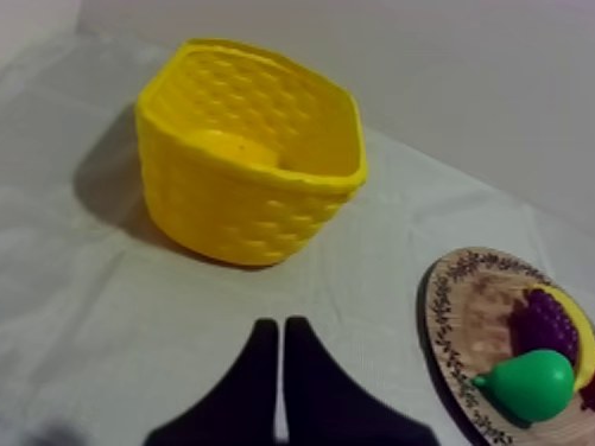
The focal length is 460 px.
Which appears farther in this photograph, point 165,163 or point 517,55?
point 517,55

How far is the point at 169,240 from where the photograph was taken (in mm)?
392

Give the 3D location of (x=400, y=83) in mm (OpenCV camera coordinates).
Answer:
(153, -204, 640)

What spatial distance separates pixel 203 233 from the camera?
0.358 metres

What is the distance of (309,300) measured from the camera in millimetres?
396

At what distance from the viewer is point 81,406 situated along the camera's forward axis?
253 mm

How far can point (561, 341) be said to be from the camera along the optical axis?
1.329ft

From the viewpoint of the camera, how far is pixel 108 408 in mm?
260

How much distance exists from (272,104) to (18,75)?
0.328 meters

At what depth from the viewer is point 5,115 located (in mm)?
424

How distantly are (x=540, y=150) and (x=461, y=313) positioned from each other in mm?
393

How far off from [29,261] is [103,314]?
0.079 m

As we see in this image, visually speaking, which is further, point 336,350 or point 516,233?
point 516,233

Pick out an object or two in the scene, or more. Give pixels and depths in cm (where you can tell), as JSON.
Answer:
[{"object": "grapes", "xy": [543, 323], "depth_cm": 42.7}, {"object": "basket", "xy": [251, 150]}]

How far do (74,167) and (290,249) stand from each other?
22.8 centimetres

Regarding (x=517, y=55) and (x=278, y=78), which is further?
(x=517, y=55)

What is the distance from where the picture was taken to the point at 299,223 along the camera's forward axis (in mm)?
358

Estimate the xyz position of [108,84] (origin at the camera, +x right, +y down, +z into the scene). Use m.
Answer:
(-0.239, -0.178, 0.534)
